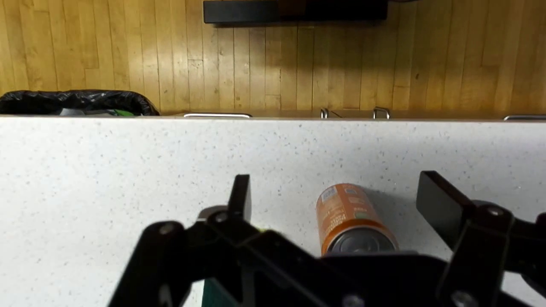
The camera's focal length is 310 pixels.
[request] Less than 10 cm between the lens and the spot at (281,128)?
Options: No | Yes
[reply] No
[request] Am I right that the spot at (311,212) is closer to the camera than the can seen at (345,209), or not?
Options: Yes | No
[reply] No
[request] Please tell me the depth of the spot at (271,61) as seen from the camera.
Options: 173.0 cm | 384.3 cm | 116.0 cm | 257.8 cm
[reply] 116.0 cm
